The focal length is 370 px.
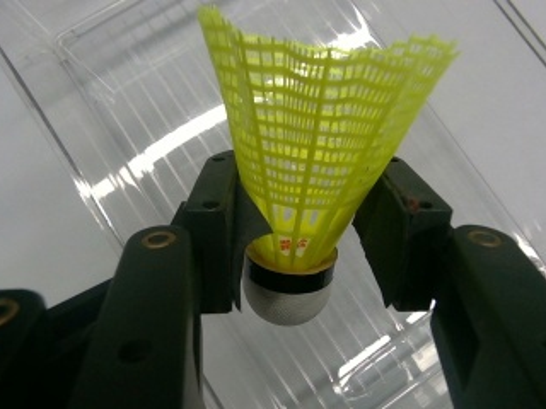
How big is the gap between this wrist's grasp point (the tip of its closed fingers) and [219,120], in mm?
105

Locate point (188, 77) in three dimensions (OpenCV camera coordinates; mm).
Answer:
(-45, -69, 201)

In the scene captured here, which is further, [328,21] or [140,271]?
[328,21]

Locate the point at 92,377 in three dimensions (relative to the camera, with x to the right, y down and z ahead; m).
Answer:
(-0.023, 0.022, 0.048)

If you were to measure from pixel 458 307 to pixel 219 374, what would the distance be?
0.460ft

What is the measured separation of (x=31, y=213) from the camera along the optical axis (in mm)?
191

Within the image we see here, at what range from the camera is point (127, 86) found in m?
0.200

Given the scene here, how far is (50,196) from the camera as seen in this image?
193mm

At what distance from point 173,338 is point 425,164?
6.91 inches

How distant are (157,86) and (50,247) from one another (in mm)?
100

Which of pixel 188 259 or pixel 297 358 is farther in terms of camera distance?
pixel 297 358

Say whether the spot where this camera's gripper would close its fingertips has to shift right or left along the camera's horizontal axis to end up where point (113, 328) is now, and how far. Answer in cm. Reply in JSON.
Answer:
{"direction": "left", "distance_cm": 3.2}

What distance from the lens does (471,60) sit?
8.01 inches

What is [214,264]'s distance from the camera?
3.25 inches

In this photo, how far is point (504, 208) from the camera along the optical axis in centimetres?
19.2

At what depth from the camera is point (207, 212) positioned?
79 millimetres

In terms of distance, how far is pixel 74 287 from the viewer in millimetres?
186

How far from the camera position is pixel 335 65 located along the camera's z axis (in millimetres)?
65

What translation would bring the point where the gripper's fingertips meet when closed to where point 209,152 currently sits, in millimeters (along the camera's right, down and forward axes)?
(-41, -23, 88)

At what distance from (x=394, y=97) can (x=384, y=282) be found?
46 mm

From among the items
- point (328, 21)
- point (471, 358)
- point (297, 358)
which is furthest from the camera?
point (328, 21)

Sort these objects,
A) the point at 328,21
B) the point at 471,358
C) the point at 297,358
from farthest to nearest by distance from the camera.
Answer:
1. the point at 328,21
2. the point at 297,358
3. the point at 471,358

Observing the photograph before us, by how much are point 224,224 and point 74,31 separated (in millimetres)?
187

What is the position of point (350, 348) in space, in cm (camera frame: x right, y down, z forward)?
(3.9, 7.2, 18.2)

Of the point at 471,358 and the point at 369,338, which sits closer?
the point at 471,358

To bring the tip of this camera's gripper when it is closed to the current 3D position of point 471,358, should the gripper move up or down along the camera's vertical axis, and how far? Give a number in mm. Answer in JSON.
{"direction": "down", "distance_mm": 32}

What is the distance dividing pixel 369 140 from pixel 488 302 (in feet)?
0.122
